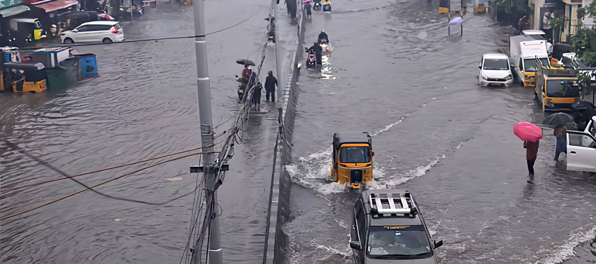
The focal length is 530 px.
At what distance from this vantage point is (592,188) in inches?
626

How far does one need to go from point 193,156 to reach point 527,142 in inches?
429

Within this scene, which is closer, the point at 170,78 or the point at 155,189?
the point at 155,189

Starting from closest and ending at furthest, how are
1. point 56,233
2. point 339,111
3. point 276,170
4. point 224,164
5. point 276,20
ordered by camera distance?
point 224,164, point 56,233, point 276,170, point 339,111, point 276,20

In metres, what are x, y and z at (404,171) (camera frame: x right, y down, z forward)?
(3.64, 1.35, 17.95)

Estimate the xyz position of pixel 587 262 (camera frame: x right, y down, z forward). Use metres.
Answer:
(6.57, 2.97, 11.96)

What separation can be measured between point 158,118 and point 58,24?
17.3 metres

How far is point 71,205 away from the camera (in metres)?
14.9

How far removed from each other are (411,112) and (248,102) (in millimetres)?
13076

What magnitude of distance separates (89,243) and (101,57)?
2080 centimetres

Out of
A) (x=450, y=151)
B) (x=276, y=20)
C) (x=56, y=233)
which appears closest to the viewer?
(x=56, y=233)

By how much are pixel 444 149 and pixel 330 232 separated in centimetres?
782

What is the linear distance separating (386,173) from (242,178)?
4.89 metres

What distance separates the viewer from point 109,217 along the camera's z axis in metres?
14.1

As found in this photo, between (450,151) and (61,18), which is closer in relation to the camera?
(450,151)

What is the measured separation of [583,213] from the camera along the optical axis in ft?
47.1

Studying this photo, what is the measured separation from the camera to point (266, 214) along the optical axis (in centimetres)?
1430

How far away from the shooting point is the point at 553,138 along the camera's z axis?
20219mm

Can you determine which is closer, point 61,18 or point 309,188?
point 309,188

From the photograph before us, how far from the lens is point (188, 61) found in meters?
31.2

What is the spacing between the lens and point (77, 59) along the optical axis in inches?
1057

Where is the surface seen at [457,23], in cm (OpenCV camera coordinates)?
(1181, -800, 3894)

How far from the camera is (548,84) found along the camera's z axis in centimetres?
2212
